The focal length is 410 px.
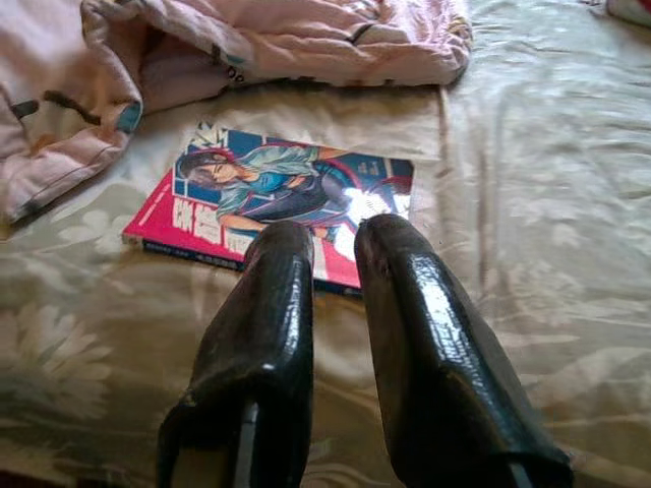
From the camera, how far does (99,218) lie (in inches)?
12.43

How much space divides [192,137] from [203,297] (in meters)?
0.170

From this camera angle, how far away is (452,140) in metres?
0.433

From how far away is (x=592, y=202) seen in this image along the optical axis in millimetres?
385

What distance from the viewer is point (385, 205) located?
34.4 centimetres

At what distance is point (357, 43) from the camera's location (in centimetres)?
45.2

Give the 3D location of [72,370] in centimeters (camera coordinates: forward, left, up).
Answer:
(27.7, 16.9, -8.9)

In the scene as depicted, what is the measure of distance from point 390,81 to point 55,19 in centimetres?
34.2

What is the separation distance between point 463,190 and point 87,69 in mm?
355

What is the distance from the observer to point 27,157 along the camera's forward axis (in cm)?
32.6

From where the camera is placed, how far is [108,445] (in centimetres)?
33.3

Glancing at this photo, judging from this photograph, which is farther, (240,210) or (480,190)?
(480,190)

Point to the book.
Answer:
[276,203]

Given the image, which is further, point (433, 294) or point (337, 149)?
point (337, 149)

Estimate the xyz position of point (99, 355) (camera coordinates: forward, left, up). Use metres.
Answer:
(0.274, 0.150, -0.078)

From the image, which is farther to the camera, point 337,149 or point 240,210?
point 337,149

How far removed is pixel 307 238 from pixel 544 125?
488mm

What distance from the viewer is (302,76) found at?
17.70 inches
